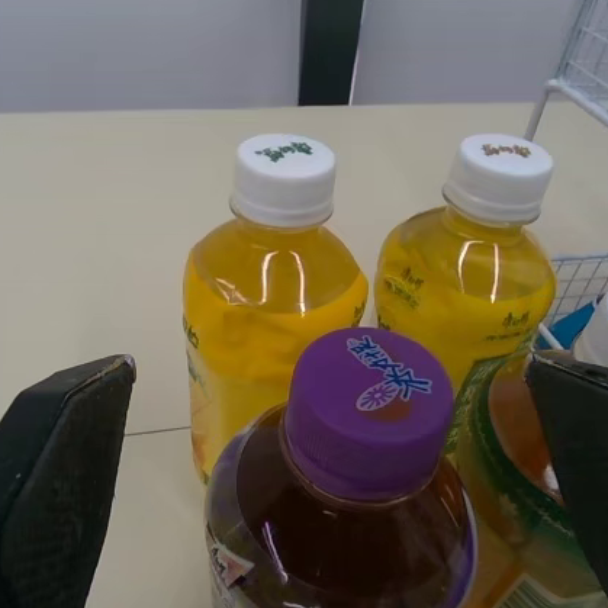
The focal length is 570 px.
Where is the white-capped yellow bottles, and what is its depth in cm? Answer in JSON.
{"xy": [274, 290], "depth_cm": 17.0}
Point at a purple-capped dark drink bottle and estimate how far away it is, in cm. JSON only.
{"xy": [362, 508], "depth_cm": 10.3}
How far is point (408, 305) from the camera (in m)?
0.196
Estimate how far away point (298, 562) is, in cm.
10.6
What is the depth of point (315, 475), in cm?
10.0
